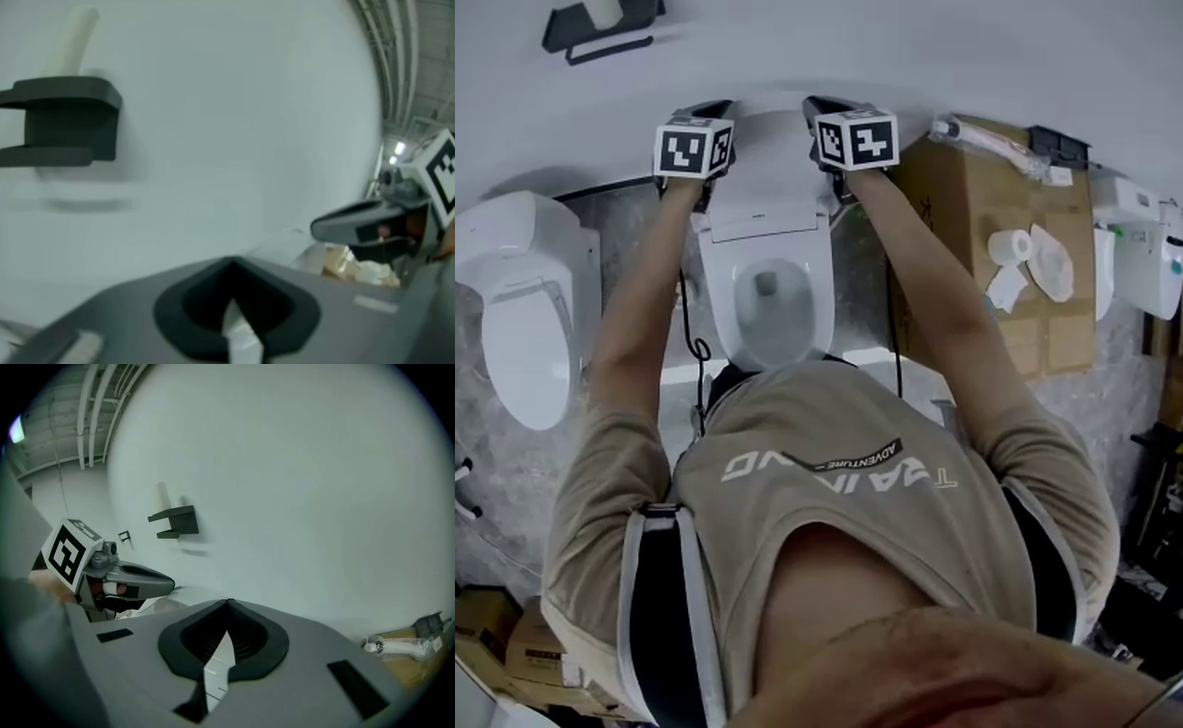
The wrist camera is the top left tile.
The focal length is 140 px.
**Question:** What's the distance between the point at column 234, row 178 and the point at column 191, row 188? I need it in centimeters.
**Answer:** About 9.9 centimeters.

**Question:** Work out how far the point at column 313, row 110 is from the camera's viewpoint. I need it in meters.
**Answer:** About 0.393 meters.

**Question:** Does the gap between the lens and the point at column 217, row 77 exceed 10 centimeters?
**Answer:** Yes.

